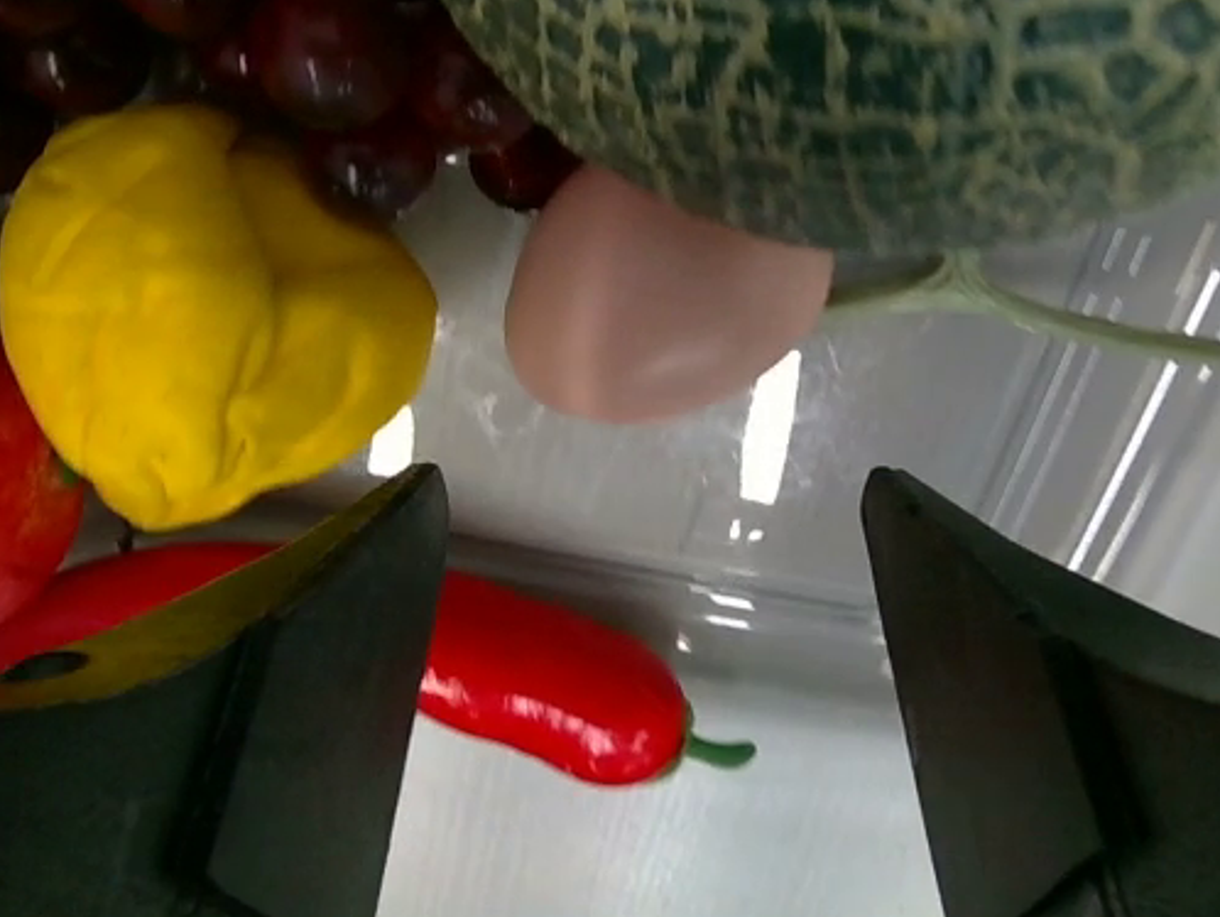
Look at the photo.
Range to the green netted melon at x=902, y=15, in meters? 0.064 meters.
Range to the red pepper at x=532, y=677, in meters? 0.192 meters.
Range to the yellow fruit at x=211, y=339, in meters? 0.130 meters.
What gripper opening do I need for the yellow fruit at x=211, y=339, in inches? 2.3 inches.
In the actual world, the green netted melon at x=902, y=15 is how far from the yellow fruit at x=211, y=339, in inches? 4.1 inches.
